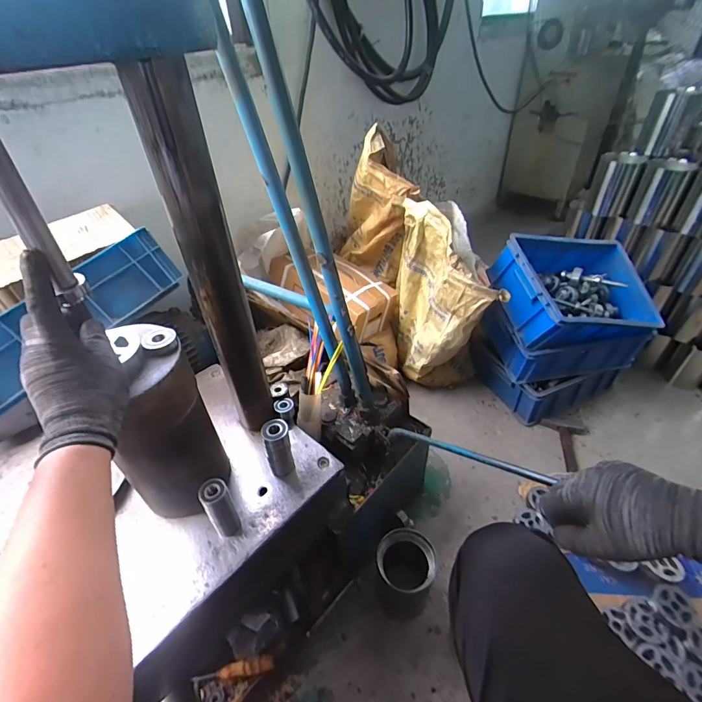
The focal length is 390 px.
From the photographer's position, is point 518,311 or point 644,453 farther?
point 644,453

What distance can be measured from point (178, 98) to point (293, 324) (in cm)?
68.4

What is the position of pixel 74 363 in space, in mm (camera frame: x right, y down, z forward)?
(-259, 12, 363)

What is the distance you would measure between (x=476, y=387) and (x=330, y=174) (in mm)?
932

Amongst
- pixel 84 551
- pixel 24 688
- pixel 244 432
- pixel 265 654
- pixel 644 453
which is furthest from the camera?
pixel 644 453

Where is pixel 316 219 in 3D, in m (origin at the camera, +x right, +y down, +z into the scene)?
(-0.051, -0.194, 0.572)

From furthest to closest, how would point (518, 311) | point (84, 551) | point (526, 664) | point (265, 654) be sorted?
point (518, 311) → point (265, 654) → point (526, 664) → point (84, 551)

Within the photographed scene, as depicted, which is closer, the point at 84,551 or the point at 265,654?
the point at 84,551

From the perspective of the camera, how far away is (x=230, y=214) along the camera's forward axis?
119.4cm

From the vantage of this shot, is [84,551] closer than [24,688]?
No

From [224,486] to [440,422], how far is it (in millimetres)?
916

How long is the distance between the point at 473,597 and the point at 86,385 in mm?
501

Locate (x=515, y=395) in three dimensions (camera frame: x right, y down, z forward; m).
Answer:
(0.527, 0.142, 1.241)

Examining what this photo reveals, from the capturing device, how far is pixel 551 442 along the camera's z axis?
1196 mm

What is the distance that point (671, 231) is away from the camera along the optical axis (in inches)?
46.26

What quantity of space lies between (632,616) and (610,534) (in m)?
0.69

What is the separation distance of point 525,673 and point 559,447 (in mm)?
857

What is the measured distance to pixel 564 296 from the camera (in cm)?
112.1

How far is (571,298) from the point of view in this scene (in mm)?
1105

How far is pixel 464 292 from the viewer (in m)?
0.95

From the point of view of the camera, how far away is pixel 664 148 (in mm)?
1172

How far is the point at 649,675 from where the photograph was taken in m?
0.43

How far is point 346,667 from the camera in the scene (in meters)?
0.80
